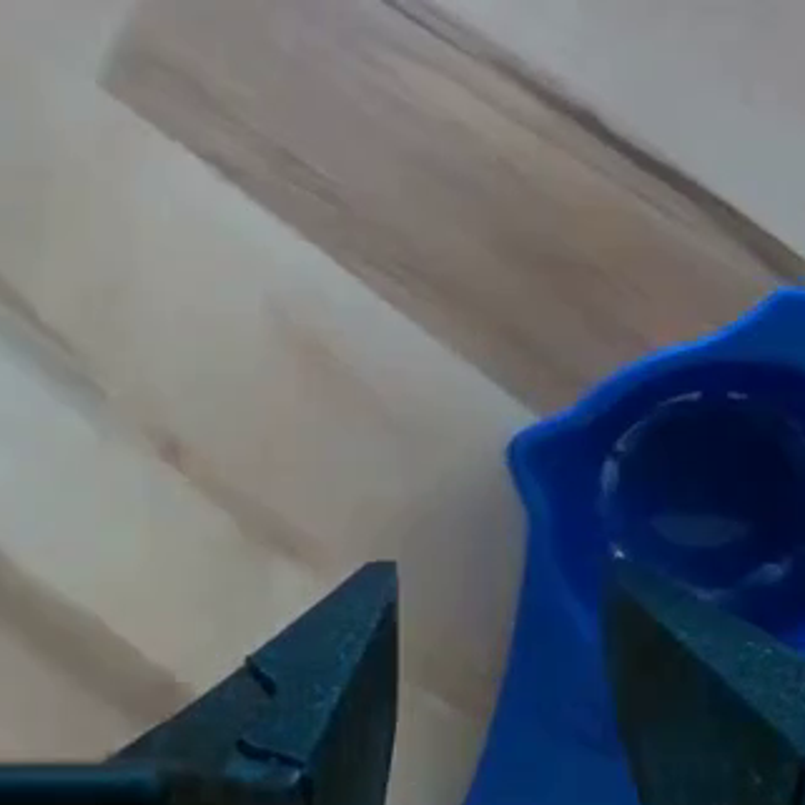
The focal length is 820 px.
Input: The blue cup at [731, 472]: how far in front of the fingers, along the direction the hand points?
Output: About 2.0 centimeters along the axis.
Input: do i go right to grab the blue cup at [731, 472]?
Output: yes
